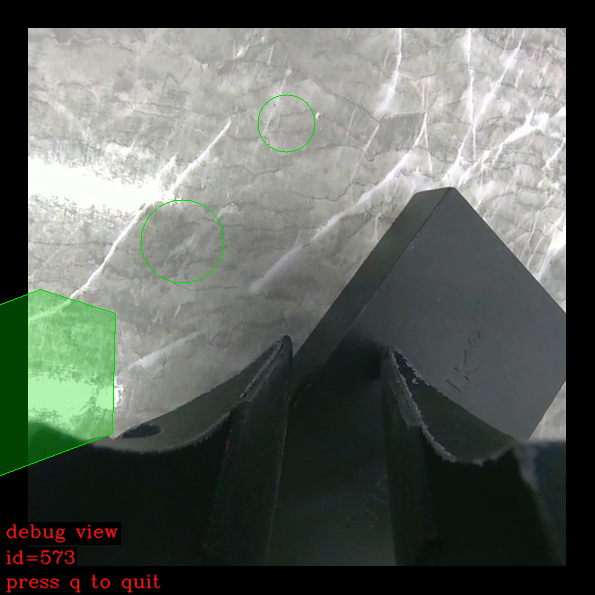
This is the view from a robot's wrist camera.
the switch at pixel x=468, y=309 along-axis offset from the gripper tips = 2 cm
